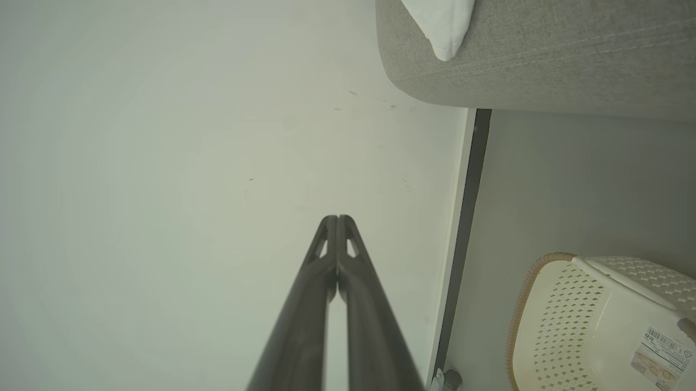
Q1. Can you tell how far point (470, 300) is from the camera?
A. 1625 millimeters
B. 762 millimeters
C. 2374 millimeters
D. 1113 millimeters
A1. B

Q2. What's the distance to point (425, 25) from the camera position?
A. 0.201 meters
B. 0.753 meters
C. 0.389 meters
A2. A

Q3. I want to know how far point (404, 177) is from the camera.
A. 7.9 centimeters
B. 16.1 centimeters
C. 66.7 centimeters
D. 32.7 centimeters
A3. C

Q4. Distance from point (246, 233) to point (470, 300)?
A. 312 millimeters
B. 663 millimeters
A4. B

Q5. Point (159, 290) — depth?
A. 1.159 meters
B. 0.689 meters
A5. B

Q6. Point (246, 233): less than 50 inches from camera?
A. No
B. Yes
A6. B

